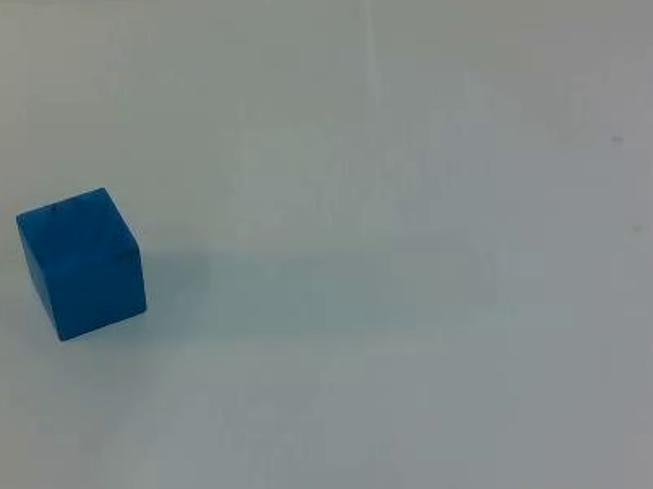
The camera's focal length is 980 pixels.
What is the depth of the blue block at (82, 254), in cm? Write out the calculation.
Physical size ≈ 6.8 cm
Edges: (64, 200), (106, 326)
Size in pixels = sqrt((106 - 64)^2 + (326 - 200)^2) = 133 px
Depth = focal length * physical size / size in pixels = 980 * 6.8 / 133 = 50.1 cm
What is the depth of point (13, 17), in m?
0.711
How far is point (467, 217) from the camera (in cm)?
55.2
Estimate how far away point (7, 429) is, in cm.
47.4
